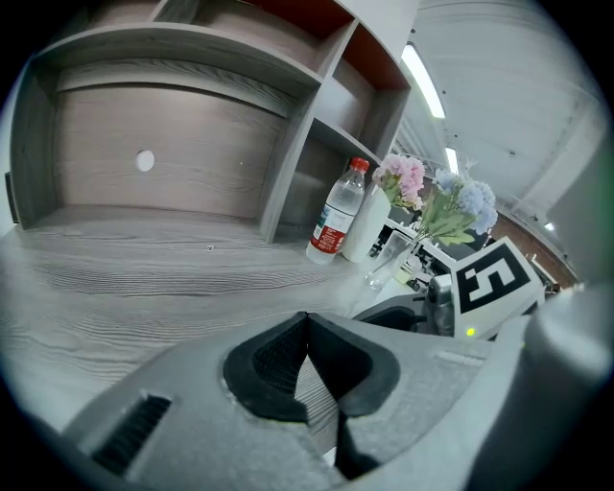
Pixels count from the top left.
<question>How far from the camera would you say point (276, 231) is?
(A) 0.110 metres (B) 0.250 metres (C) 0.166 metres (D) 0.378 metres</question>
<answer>D</answer>
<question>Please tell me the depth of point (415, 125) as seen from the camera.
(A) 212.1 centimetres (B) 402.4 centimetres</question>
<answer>A</answer>
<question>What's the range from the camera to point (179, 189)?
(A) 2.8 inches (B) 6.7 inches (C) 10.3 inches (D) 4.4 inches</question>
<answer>C</answer>
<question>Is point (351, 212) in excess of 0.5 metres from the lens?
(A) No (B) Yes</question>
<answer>A</answer>
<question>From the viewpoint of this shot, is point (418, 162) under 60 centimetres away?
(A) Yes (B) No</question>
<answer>A</answer>
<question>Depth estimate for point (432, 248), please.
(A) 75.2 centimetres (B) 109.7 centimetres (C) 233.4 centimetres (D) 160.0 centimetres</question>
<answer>D</answer>
